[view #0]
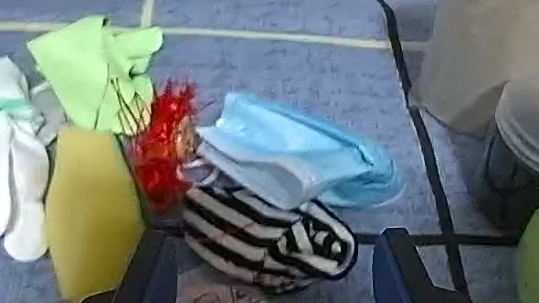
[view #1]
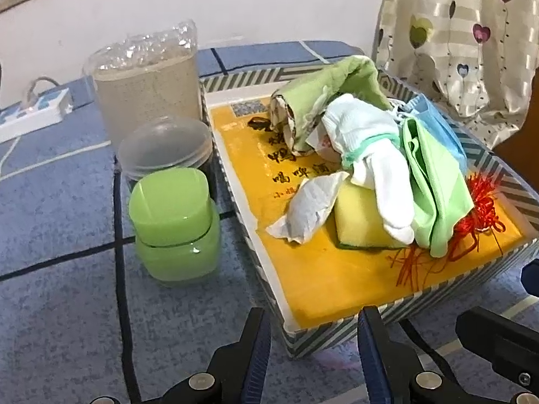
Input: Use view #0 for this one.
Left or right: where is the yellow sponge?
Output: left
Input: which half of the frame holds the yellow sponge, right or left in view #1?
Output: right
